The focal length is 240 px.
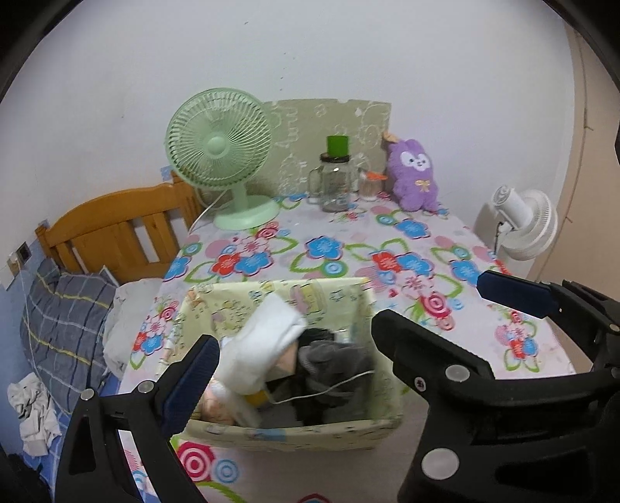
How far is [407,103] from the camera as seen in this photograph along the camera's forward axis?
524 millimetres

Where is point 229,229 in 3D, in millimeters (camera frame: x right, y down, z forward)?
(-196, -98, 538)

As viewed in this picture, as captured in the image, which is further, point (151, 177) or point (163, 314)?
point (151, 177)

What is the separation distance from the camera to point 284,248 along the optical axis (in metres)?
0.466

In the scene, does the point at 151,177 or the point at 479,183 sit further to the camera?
the point at 479,183

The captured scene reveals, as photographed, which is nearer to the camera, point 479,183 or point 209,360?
point 209,360

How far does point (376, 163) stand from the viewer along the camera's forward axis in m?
0.646

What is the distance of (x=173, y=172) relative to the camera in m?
0.558

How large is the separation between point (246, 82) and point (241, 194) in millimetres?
318

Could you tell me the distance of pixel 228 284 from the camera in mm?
243

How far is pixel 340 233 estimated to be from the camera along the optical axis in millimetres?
505

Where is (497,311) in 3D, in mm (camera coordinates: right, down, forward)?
(313, 70, 309)

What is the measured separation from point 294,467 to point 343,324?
0.173m

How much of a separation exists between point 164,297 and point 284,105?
544 millimetres

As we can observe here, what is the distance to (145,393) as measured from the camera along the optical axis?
6.1cm

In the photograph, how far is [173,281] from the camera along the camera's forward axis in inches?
15.79

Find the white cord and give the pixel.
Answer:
[325, 391]

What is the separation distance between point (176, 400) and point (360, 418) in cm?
18.9
